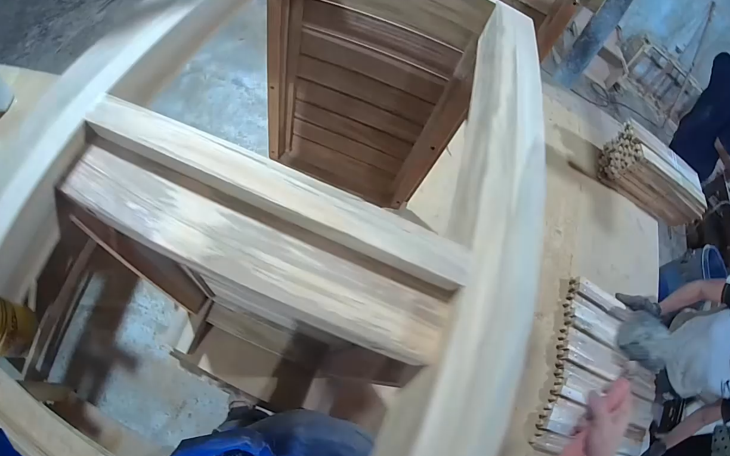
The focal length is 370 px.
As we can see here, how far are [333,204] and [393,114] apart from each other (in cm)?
42.8

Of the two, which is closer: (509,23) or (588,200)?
(509,23)

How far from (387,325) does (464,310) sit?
37 millimetres

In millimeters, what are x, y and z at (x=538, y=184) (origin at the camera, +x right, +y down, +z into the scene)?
(111, -26, 213)

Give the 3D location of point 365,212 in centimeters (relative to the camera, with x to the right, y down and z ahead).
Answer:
(0.0, -0.7, 17.1)

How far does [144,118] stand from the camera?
6.13 inches

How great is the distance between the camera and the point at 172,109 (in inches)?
62.50

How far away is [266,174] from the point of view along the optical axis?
0.164 meters

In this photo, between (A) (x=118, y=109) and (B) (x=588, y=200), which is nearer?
(A) (x=118, y=109)

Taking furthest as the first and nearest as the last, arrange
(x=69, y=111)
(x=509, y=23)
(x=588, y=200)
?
(x=588, y=200)
(x=509, y=23)
(x=69, y=111)

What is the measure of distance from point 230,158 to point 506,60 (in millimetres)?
228

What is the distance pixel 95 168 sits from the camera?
152 millimetres

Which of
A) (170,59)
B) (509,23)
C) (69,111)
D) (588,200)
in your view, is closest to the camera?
(69,111)

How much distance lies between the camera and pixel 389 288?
17.2 cm

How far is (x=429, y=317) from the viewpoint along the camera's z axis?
17.3cm

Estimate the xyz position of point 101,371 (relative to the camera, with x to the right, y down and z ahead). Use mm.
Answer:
(-1041, 597, 1117)

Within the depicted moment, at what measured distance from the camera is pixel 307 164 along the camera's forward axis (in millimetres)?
725

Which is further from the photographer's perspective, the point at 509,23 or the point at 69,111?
the point at 509,23

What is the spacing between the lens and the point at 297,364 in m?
0.647

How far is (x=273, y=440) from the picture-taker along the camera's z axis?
0.307 metres

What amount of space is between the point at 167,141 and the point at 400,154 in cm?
51.3

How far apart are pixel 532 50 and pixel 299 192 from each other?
0.855 ft

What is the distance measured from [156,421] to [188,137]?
56.54 inches
